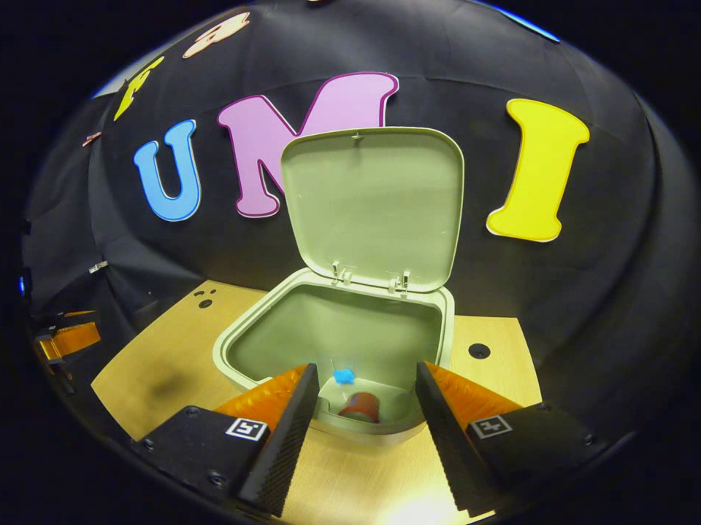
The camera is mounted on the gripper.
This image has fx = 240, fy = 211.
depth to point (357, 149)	196mm.
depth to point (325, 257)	298mm.
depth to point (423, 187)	196mm.
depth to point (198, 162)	400mm.
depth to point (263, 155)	370mm.
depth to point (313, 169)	225mm.
